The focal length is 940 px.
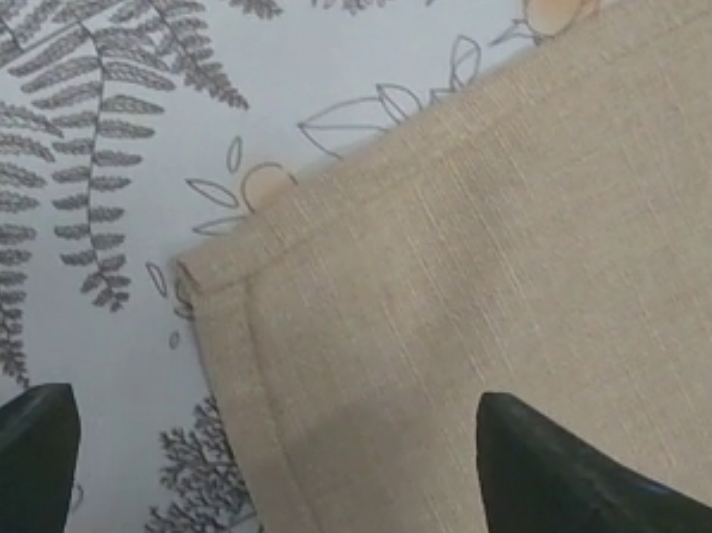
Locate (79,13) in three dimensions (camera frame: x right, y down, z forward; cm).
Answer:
(-5.2, -4.7, 17.2)

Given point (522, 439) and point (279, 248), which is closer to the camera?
point (522, 439)

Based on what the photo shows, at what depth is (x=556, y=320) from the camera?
0.19 meters

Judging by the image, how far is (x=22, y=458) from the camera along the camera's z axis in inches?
4.62

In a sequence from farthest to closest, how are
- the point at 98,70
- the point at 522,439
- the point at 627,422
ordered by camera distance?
1. the point at 627,422
2. the point at 98,70
3. the point at 522,439

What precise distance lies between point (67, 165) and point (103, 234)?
0.01 metres

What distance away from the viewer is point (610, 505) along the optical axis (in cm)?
9.7

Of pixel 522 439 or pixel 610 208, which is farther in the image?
pixel 610 208

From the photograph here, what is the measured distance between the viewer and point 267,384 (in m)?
0.18

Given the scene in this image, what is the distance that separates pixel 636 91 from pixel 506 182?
0.115 ft

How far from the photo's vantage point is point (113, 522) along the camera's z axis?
6.71 inches

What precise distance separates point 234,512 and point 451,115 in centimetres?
8.8

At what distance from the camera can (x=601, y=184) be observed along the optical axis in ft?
0.64

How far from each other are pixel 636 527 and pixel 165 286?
10.6 centimetres

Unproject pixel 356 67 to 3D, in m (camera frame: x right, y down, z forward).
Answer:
(0.000, -0.039, 0.184)

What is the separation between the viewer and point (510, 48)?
192 mm

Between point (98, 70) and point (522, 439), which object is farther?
point (98, 70)

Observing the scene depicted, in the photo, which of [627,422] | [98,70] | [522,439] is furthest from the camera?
[627,422]

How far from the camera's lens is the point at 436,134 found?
187 millimetres

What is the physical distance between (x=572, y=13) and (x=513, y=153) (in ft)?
0.11

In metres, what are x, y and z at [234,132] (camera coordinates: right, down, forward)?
(-0.023, -0.026, 0.178)

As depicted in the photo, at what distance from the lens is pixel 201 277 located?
0.17 metres

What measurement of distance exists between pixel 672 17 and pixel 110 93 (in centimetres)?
11.6
